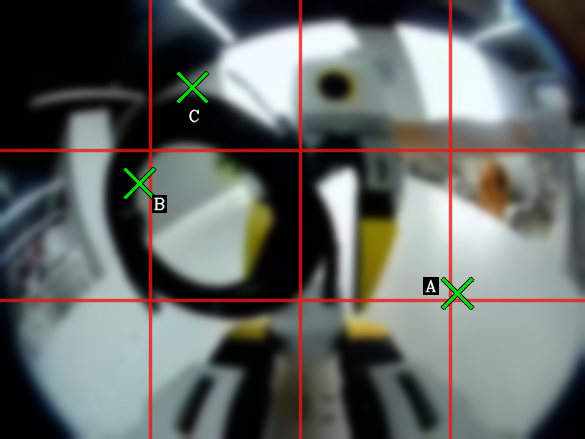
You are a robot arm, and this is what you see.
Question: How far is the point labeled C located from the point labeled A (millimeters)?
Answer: Roughly 2872 millimeters.

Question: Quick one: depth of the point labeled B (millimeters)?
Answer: Depth: 1949 millimeters.

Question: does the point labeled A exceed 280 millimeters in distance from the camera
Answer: no

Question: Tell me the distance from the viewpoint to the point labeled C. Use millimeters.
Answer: That's 1655 millimeters.

